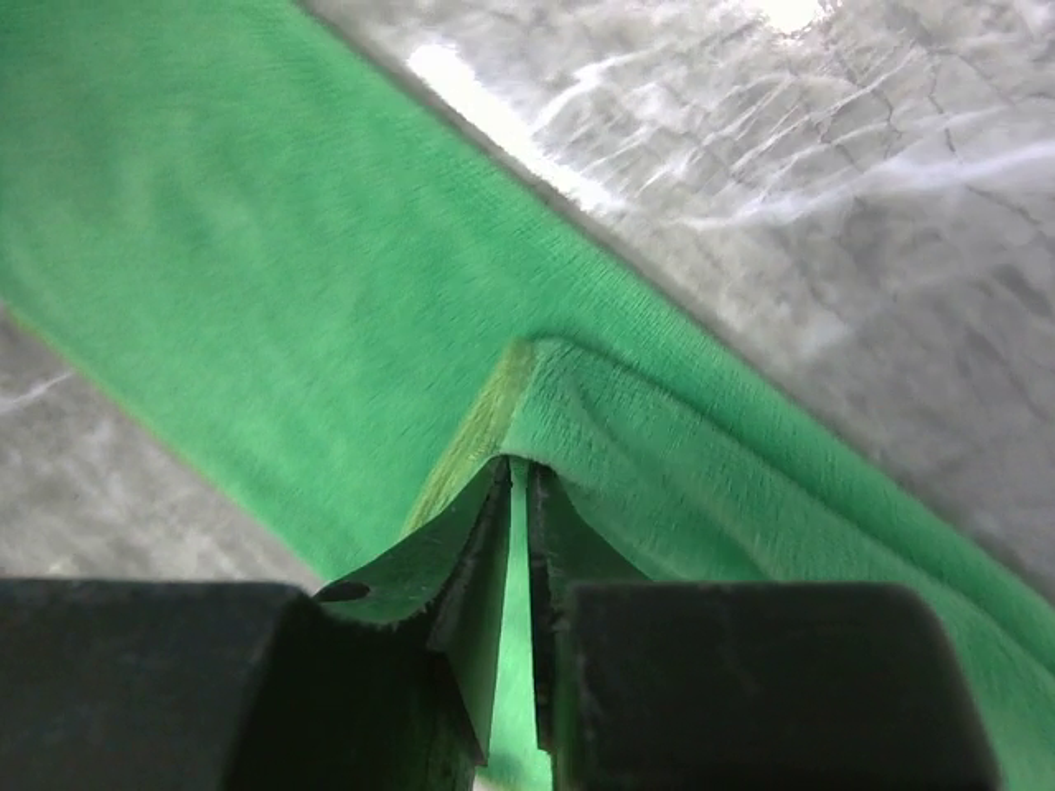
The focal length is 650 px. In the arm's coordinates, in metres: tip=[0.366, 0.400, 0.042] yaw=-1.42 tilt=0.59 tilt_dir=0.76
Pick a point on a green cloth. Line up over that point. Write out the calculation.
Green cloth: at (284, 264)
Where the gripper would land: (517, 472)
Error right in the picture ~ -0.071 m
Error up in the picture ~ 0.040 m
Picture right, in the arm's axes = (cos(yaw), sin(yaw)) = (cos(-1.42), sin(-1.42)) = (0.150, -0.989)
Picture up, in the arm's axes = (-sin(yaw), cos(yaw)) = (0.989, 0.150)
Move = error right * picture right + error up * picture up = -0.071 * (0.150, -0.989) + 0.040 * (0.989, 0.150) = (0.029, 0.076) m
New position = tip + move = (0.366, 0.400) + (0.029, 0.076) = (0.395, 0.476) m
Length of the move = sqrt(0.029**2 + 0.076**2) = 0.081 m
Lined up to begin with (within 0.02 m)? 0.081 >= 0.02, so no
